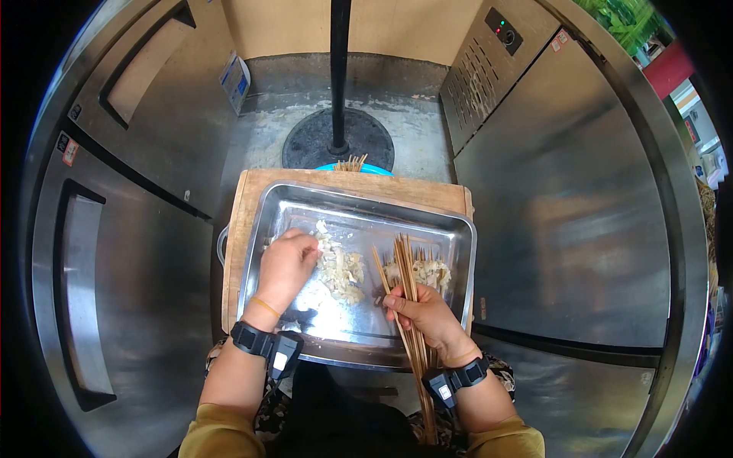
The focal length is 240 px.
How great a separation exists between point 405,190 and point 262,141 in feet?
2.222

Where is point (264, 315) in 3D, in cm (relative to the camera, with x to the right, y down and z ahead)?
(-13.8, 10.0, 25.6)

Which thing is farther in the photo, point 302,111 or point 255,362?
point 302,111

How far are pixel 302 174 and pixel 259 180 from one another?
0.090 meters

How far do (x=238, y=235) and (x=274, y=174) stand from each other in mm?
140

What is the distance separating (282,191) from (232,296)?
0.217 meters

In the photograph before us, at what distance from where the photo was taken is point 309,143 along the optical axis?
779 mm

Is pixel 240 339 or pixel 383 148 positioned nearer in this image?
pixel 240 339

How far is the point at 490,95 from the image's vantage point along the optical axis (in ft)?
1.687

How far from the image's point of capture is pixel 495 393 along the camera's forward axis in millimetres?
249

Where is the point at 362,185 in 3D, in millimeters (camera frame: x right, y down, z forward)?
(-26, -94, 442)

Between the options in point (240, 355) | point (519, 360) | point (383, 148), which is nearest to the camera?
point (240, 355)

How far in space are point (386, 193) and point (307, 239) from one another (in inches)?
7.27

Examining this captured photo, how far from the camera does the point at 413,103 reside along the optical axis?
92.7cm

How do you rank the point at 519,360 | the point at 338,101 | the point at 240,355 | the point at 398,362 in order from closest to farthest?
1. the point at 240,355
2. the point at 398,362
3. the point at 519,360
4. the point at 338,101

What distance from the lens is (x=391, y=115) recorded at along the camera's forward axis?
0.909 meters

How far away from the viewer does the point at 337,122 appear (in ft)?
2.028

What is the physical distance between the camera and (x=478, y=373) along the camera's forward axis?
26.3cm

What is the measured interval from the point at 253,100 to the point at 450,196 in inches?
35.76

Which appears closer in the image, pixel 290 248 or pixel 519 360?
pixel 290 248

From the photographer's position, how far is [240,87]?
1.897 feet

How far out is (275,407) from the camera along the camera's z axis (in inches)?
11.40

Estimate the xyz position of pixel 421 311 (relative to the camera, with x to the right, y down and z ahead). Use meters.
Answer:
(0.061, 0.103, 0.301)
